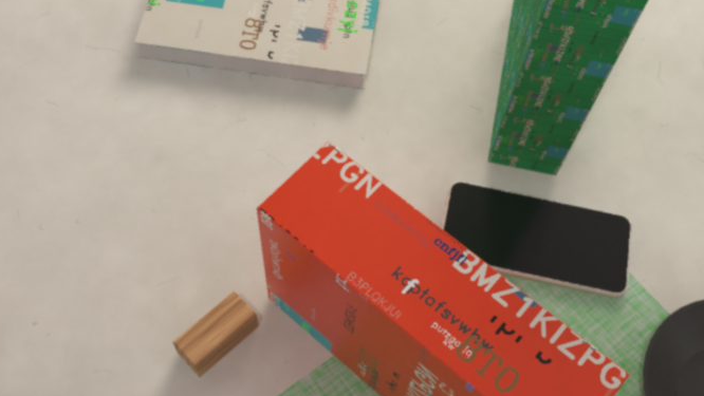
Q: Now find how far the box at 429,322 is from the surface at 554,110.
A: 22.3 centimeters
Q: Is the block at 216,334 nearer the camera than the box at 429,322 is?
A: No
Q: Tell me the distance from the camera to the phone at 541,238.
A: 64.9 centimeters
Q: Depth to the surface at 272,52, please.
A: 70.7 centimeters
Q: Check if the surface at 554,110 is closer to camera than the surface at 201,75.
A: Yes
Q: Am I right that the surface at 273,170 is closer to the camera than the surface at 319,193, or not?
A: No
